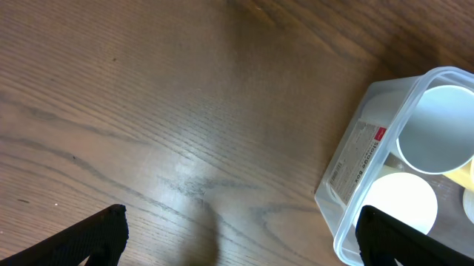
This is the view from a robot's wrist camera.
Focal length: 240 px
**With 8 inches more along my pointing direction, would I still be short of the yellow cup at <461, 176>? Yes or no?**
no

**left/right distance from the fingertips to the yellow cup at <461, 176>
Roughly is fine. Answer in a sentence.**
The left-right offset of the yellow cup at <461, 176> with respect to the end effector is 8 inches to the right.

**need to line the fingers up with the container at <367, 143>, which way, left or right? Answer in a sentence.**
Relative to the gripper, the container at <367, 143> is on the right.

